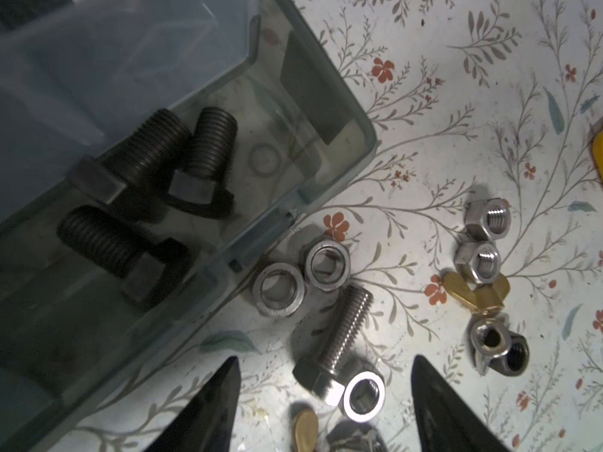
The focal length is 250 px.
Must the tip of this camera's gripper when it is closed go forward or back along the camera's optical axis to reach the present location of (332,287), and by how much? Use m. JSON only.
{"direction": "forward", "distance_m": 0.029}

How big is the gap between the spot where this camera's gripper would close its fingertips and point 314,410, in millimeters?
55

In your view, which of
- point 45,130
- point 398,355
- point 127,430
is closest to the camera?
point 45,130

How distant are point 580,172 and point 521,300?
111 mm

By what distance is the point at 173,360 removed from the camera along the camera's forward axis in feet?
0.390

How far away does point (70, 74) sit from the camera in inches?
2.78

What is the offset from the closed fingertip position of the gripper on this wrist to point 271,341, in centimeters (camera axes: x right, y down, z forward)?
(-2.3, 0.3, 3.4)

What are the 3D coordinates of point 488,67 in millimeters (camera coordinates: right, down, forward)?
(127, -101, 160)

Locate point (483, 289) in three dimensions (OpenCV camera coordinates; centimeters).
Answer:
(10.9, 3.5, 14.2)

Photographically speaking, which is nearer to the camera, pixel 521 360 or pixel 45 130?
pixel 45 130

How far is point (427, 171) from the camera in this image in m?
0.149

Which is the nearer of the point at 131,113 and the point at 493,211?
the point at 131,113

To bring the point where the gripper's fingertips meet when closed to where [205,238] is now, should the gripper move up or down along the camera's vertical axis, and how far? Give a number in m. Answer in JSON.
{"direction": "up", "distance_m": 0.045}

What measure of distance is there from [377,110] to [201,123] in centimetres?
9.4

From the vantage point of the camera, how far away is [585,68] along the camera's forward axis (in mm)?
181

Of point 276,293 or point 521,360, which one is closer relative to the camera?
point 276,293

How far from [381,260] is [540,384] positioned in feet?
0.510

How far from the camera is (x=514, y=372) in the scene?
0.473 feet

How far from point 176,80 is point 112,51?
29mm

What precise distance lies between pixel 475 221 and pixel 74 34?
0.183m

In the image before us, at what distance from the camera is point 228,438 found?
8.7 centimetres

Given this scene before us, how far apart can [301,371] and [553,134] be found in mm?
234

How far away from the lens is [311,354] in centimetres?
13.2

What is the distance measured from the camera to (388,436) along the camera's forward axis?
5.53 inches

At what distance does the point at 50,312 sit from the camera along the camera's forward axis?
4.28 inches

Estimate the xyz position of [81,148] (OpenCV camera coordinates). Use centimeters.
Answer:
(-7.7, -2.5, 9.7)

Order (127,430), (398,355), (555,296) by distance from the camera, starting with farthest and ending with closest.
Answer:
1. (555,296)
2. (398,355)
3. (127,430)
